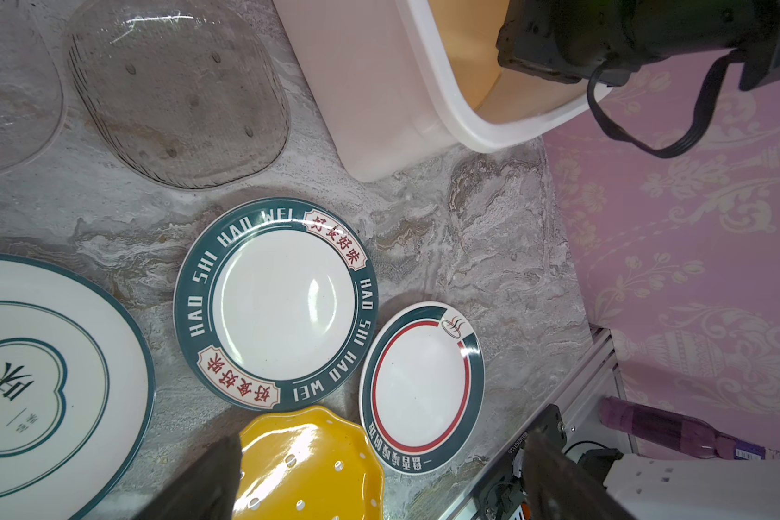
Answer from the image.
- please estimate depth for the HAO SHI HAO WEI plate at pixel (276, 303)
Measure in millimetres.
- Roughly 293 mm.
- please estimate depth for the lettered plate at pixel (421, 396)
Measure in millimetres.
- Roughly 375 mm.
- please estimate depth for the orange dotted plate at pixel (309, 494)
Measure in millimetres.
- Roughly 300 mm.
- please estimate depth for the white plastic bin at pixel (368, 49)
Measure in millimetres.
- Roughly 213 mm.
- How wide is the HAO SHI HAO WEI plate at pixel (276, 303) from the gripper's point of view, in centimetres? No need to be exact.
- Just about 18 cm.
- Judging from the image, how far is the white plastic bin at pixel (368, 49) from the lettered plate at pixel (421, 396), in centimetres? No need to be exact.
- Straight line: 33 cm.
